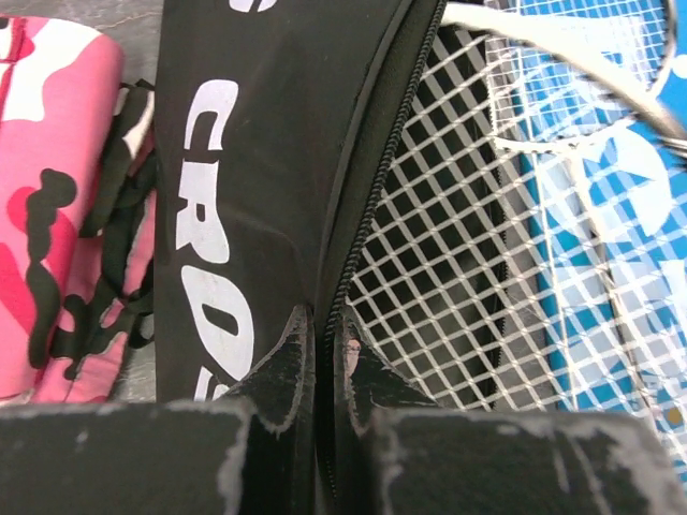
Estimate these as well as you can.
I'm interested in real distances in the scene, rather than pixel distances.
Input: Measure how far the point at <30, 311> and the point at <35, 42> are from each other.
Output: 16.0 centimeters
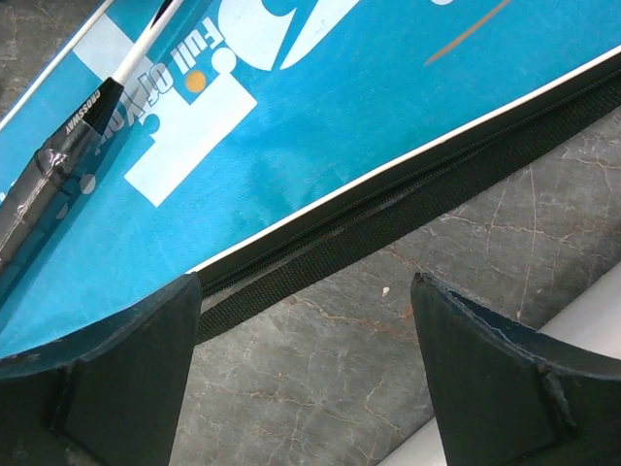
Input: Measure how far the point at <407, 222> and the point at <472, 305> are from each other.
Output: 12.3 centimeters
